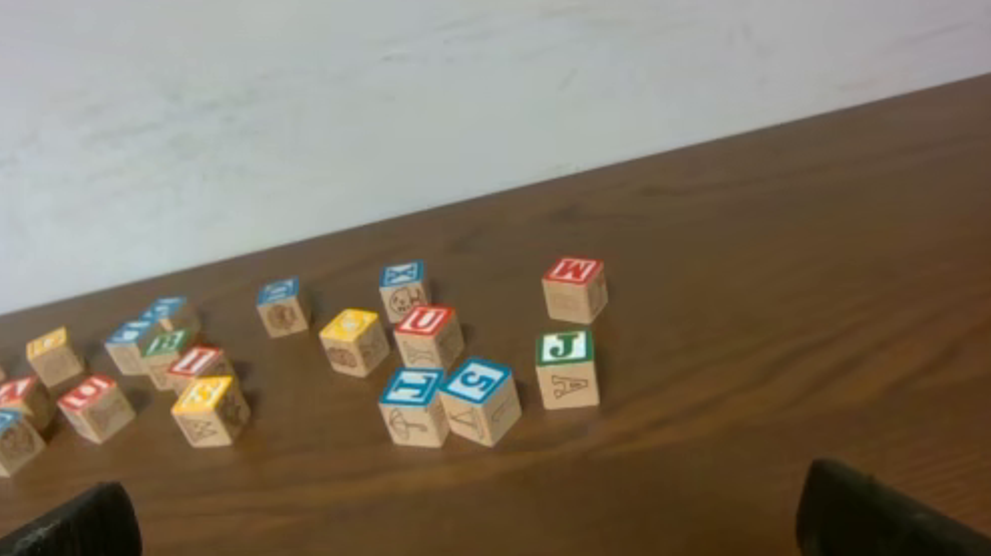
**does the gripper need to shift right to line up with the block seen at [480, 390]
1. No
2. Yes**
2

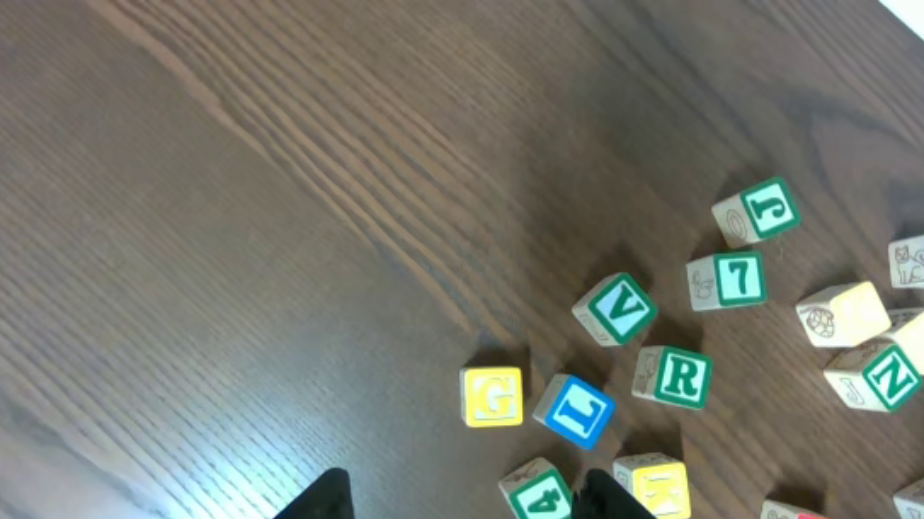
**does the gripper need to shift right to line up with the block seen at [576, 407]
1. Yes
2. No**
1

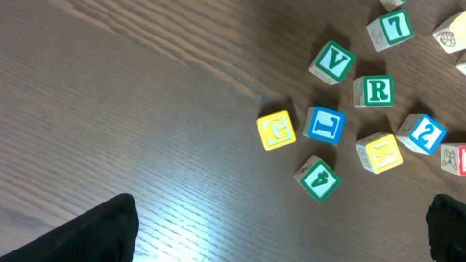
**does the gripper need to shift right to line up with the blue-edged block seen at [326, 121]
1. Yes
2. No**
1

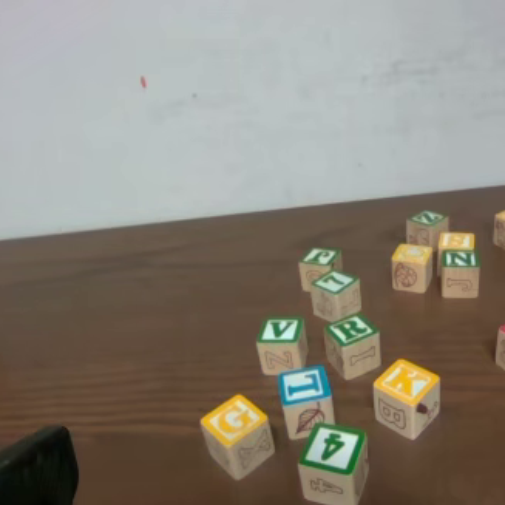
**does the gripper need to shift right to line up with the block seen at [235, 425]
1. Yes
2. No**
2

